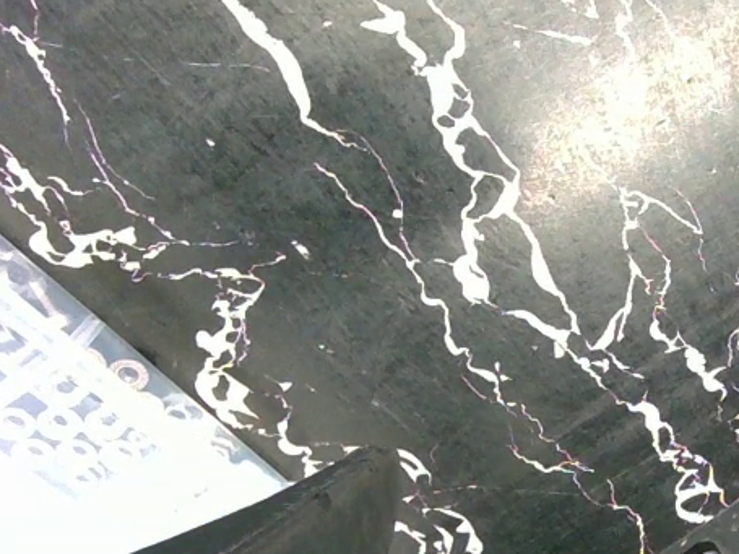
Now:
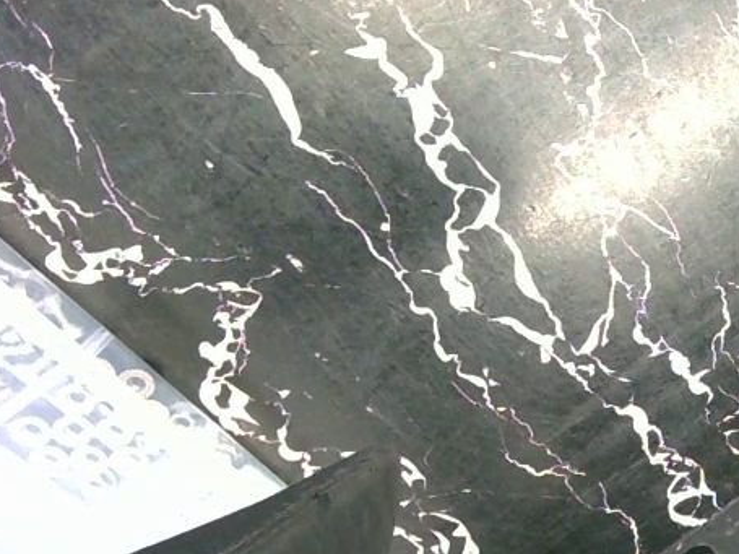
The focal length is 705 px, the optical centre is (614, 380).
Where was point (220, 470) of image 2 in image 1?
[216, 465]
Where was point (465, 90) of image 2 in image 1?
[487, 70]
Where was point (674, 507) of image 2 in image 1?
[682, 504]
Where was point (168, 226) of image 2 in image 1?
[164, 208]
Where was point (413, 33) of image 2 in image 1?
[434, 6]
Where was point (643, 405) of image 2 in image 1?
[656, 402]
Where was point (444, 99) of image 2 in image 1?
[464, 80]
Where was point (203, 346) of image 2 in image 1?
[201, 336]
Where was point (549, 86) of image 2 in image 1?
[576, 69]
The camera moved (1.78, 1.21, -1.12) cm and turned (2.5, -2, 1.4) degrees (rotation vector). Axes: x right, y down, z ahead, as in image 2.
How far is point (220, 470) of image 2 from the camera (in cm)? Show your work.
Match in image 1: (216, 465)
Lens distortion: small
With the camera's turn undone = (216, 465) rotated by (-2.5, 2, -1.4) degrees = (248, 504)
Shift in y = 504 - 470 = 34 px
Pixels from centre = 504 - 380 = 124 px
Depth = (focal length · move down - pixels from centre · move ahead) / shift = (705 · 1.21 - 124 · (-1.12)) / 34 = (853.05 - (-138.88)) / 34 = 991.93 / 34 = 29.2 cm
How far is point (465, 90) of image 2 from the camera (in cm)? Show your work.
Match in image 1: (487, 70)
Lens distortion: small
With the camera's turn undone = (487, 70) rotated by (-2.5, 2, -1.4) degrees = (507, 110)
Shift in x = 507 - 465 = 42 px
Pixels from centre = 507 - 614 = -107 px
Depth = (focal length · move right - pixels from centre · move ahead) / shift = (705 · 1.78 - (-107) · (-1.12)) / 42 = (1254.9 - 119.84) / 42 = 1135.06 / 42 = 27.0 cm
